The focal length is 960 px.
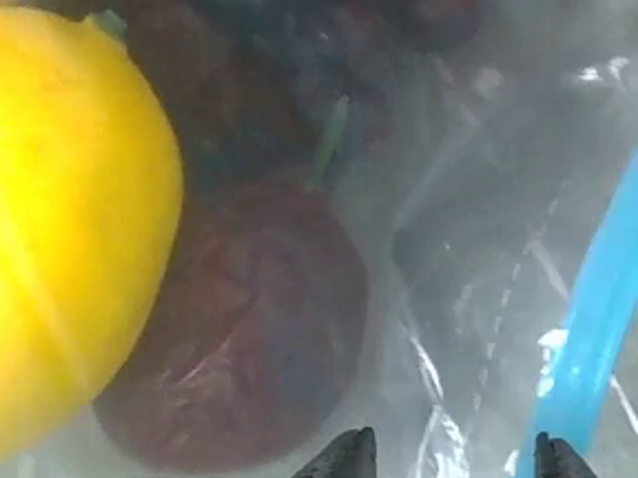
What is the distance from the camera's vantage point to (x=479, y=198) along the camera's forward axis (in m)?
0.253

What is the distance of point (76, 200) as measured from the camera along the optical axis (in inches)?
6.23

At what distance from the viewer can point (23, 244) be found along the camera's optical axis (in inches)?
6.02

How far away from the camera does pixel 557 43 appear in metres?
0.248

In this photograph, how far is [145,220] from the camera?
6.69 inches

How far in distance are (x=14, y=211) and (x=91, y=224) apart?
0.039ft

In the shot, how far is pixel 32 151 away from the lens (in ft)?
0.509

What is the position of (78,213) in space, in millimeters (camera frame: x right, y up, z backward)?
(-36, 3, -159)

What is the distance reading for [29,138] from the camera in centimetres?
15.5

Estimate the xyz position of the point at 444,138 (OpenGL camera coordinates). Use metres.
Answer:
(0.034, 0.026, -0.253)

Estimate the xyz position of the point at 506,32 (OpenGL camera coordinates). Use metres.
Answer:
(0.049, 0.053, -0.250)

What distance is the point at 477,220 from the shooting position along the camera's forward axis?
0.254 m

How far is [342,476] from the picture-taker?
12.3 cm
